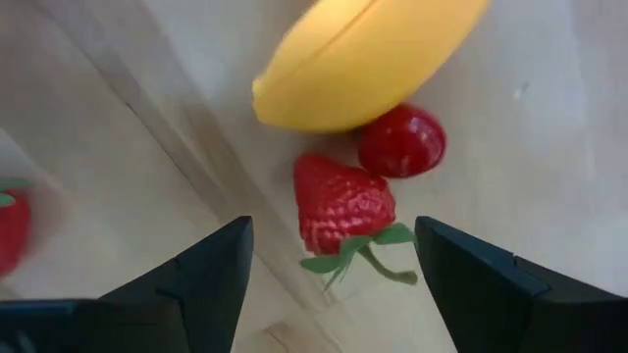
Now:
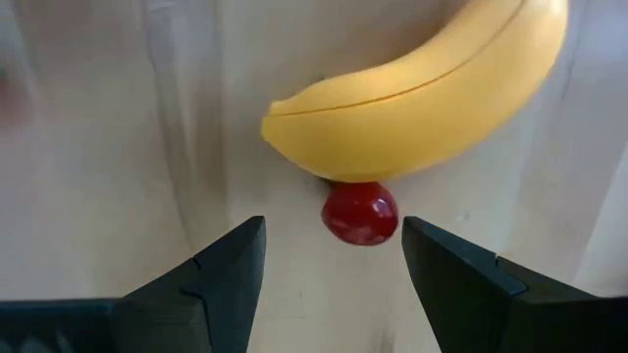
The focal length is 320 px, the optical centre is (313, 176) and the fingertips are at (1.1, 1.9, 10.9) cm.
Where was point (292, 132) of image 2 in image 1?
[283, 103]
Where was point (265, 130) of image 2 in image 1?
[260, 114]
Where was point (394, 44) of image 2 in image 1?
out of view
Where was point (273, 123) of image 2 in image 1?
[263, 103]
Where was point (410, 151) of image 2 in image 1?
[406, 65]
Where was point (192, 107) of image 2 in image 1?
[181, 122]
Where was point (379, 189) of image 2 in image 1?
[408, 108]
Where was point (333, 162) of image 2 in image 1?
[337, 113]
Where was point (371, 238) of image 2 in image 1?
[416, 166]
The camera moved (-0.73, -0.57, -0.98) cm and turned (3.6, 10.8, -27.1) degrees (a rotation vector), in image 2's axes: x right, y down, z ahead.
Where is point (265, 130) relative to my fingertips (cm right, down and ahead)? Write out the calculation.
Same point in image 1: (260, 114)
Lens distortion: small
Corrected for the turn = (260, 114) rotated by (-3.6, -10.8, 27.1) degrees = (230, 100)
Disparity in x = 230 − 265 = -35 px
Pixels from centre = 230 − 313 = -83 px
Depth = (focal length × move right − pixels from centre × move ahead) / disparity = (320 × (-0.73) − (-83) × (-0.98)) / (-35) = (-233.6 − 81.34) / (-35) = -314.94 / (-35) = 9.0 cm
Right of the camera = (x − centre x) × depth / focal length = (265 − 313) × 9.0 / 320 = -1.4 cm
Down from the camera = (y − centre y) × depth / focal length = (130 − 176) × 9.0 / 320 = -1.3 cm
From the fingertips = (right, down, depth) − fingertips = (-1.4, -1.3, 9.0) − (1.1, 1.9, 10.9) = (-2.5, -3.2, -1.9) cm
If I closed now, would that point be between the fingertips? no
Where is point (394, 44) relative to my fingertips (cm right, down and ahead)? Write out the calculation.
Same point in image 1: out of view, so can't triangulate
Estimated depth ≈ 10.9 cm
Right of the camera = (x − centre x) × depth / focal length = (394 − 313) × 10.9 / 320 = 2.8 cm
Down from the camera = (y − centre y) × depth / focal length = (44 − 176) × 10.9 / 320 = -4.5 cm
From the fingertips = (right, down, depth) − fingertips = (2.8, -4.5, 10.9) − (1.1, 1.9, 10.9) = (1.7, -6.4, 0.0) cm
If I closed now, would that point be between the fingertips? no
